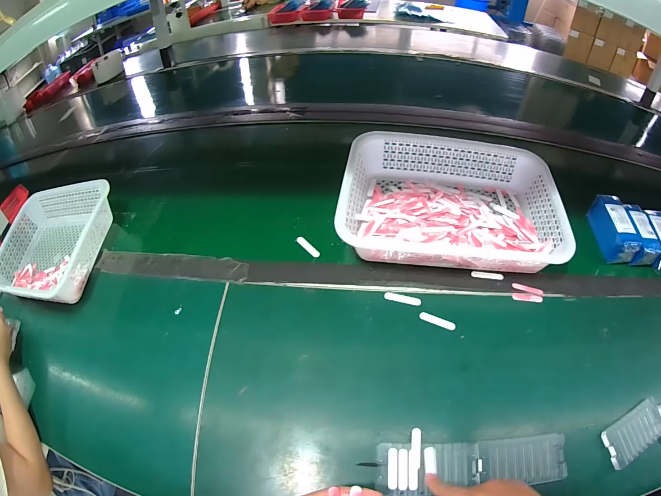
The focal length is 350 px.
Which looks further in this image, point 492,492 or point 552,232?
point 552,232

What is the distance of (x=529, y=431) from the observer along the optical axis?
344 millimetres

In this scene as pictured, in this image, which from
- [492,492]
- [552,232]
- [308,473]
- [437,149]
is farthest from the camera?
[437,149]

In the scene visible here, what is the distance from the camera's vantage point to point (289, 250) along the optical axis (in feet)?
1.81

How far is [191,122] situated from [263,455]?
0.83 m

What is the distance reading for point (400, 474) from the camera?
330mm

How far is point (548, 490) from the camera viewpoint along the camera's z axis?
0.28 meters

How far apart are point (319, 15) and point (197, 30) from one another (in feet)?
2.06

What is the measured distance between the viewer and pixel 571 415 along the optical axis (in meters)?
0.34

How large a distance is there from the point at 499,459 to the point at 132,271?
0.64 meters

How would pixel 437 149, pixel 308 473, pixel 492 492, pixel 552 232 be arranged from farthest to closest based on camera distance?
pixel 437 149, pixel 552 232, pixel 308 473, pixel 492 492

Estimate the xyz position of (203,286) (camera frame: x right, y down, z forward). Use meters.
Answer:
(-0.202, 0.057, 0.518)

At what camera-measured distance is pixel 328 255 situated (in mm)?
545

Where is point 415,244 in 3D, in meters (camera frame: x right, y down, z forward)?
(0.124, -0.005, 0.495)

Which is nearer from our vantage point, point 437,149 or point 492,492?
point 492,492

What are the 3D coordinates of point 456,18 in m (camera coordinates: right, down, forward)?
(0.600, -1.253, 1.474)

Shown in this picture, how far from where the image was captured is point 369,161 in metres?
0.63

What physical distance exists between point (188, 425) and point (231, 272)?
24.1 centimetres

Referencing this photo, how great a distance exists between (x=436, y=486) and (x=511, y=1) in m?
5.31

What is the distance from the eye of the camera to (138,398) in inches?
16.39

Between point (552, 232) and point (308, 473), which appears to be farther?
point (552, 232)

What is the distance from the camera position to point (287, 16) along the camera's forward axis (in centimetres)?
141.0

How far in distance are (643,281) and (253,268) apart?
71.3 centimetres
